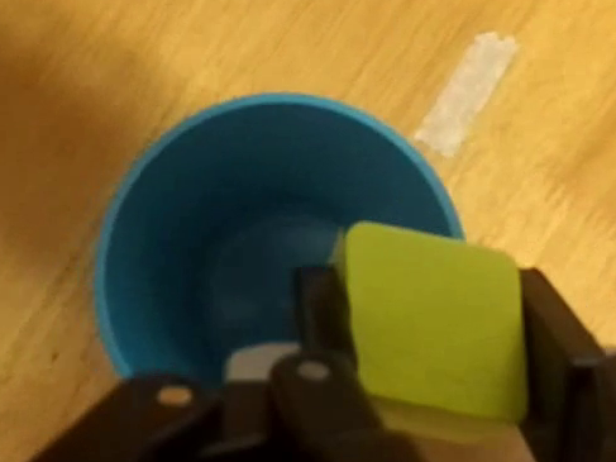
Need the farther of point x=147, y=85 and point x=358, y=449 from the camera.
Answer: point x=147, y=85
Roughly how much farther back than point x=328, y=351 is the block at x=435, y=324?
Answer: 2.1 cm
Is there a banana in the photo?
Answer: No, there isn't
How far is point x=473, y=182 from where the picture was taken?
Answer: 27.9 cm
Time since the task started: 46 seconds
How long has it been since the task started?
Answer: 46 seconds
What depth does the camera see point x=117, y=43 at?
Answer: 29.2 cm
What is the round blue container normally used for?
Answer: Holding drinks or small items
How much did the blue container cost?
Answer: The photo can't tell us what it cost.
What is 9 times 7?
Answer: 63
